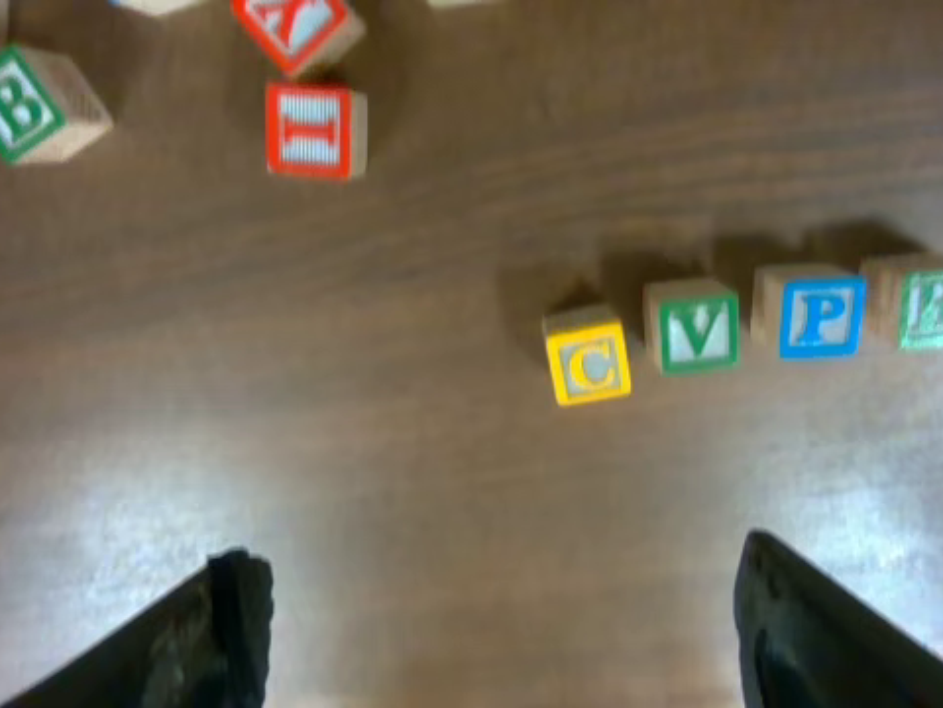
(1) quick one: wrist camera frame, up or down for the fingers to point at the green block @ column 2, row 95
Solution: Up
(2) I need to center on the green block @ column 2, row 95. Shift left or right?
Solution: Left
(3) how far do I still have to push forward to be even with the green block @ column 2, row 95
Solution: 17.1 cm
